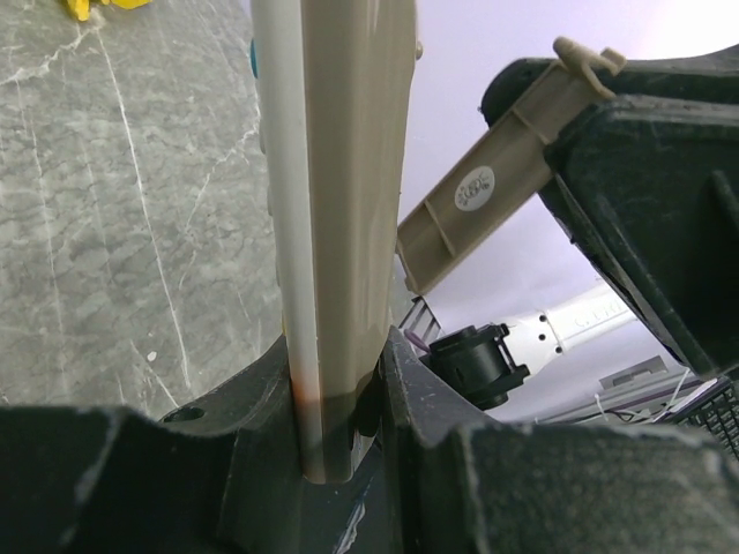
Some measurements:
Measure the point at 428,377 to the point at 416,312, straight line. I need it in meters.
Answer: The point at 428,377 and the point at 416,312 sit about 0.665 meters from each other.
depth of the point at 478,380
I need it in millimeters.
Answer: The camera sees the point at 478,380 at a depth of 467 millimeters.
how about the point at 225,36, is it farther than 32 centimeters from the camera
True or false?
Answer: True.
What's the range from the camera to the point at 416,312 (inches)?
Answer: The distance between the lens and the point at 416,312 is 29.9 inches.
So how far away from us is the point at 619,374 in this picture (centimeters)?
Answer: From the viewpoint of this photo, the point at 619,374 is 76.4 centimeters away.
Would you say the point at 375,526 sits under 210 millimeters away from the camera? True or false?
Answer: False.
